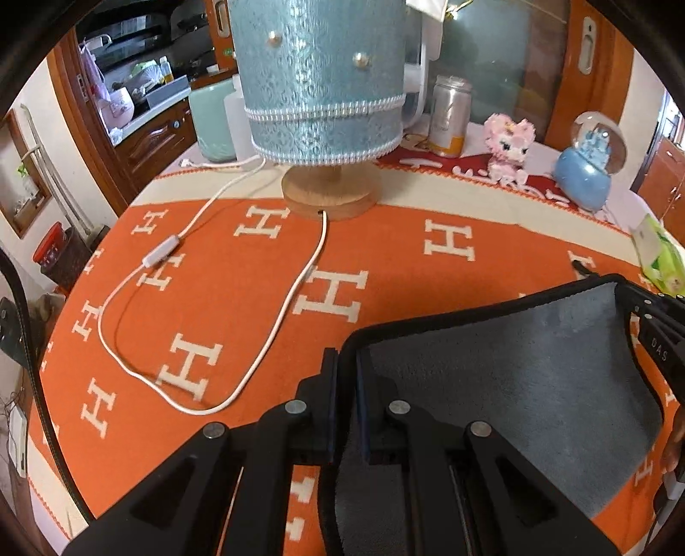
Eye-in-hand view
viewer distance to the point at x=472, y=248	210 mm
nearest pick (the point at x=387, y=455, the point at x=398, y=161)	the point at x=387, y=455
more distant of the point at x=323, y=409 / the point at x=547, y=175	the point at x=547, y=175
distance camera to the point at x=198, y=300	193 mm
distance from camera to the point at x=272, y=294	194 mm
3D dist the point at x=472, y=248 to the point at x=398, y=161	157 mm
